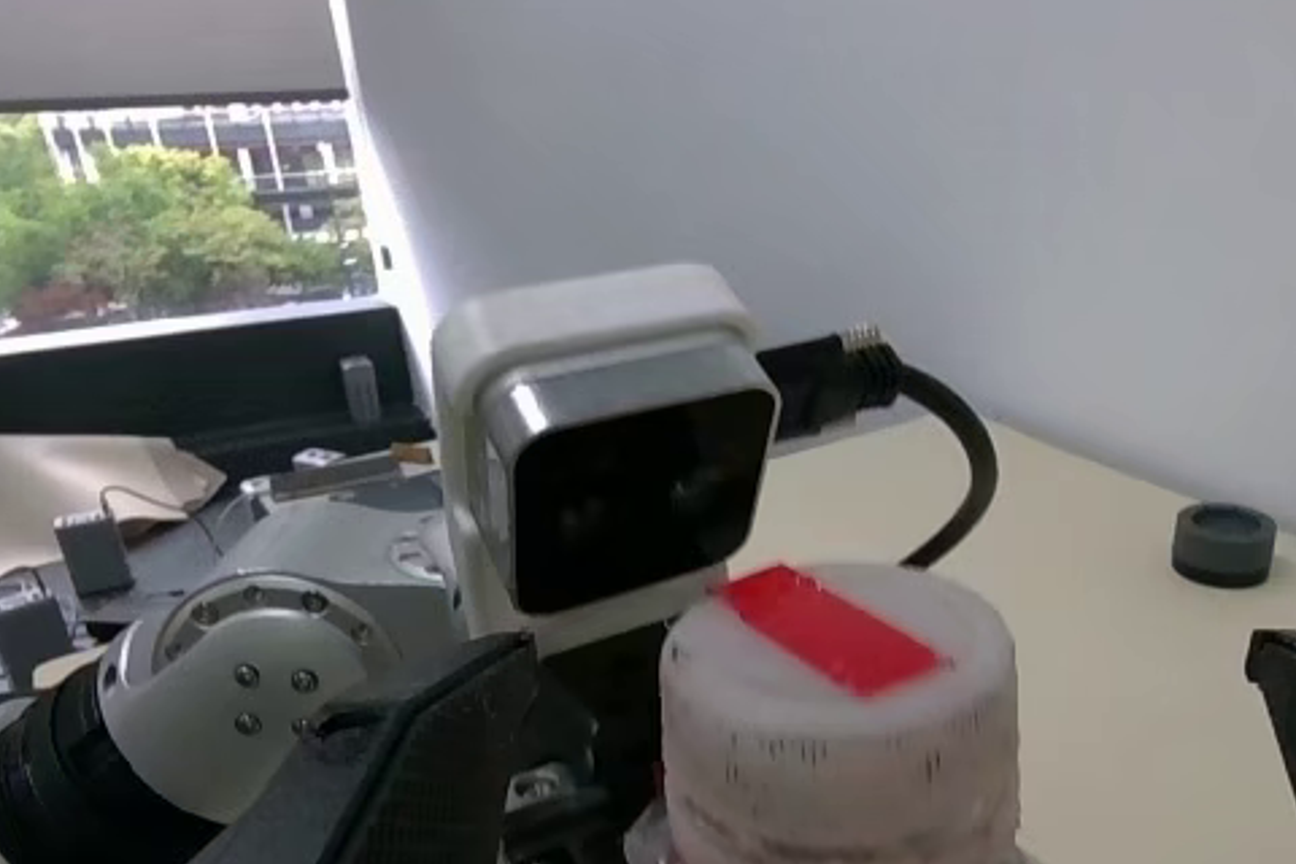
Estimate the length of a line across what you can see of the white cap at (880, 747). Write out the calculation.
True span ≈ 3.6 cm
Edges: (665, 747), (1016, 747)
Apparent span = 1016 - 665 = 351 px
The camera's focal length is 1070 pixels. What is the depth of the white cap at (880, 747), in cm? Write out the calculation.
Distance from the camera = focal length · true span / apparent span = 1070 · 3.6 / 351 = 11.0 cm
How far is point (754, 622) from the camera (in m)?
0.115
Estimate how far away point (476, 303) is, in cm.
14.6
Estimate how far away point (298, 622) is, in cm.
21.5
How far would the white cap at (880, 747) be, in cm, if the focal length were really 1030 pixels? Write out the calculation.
Distance from the camera = focal length · true span / apparent span = 1030 · 3.6 / 351 = 10.6 cm
